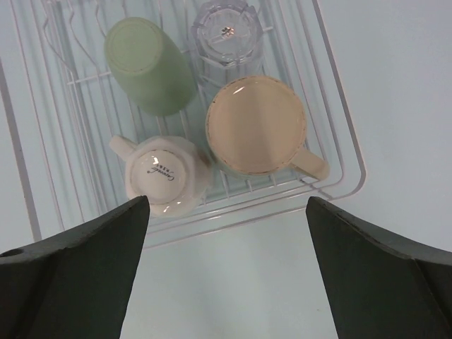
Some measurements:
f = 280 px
<question>If the white cup at <164, 175> should be pushed toward the cream mug, do the fingers go on its left or right side in the camera image?</question>
<answer>Left.</answer>
<question>Shifting my gaze from the green cup at <150, 65> to the cream mug in this shot, do my eyes move left or right?</question>
<answer>Right.</answer>
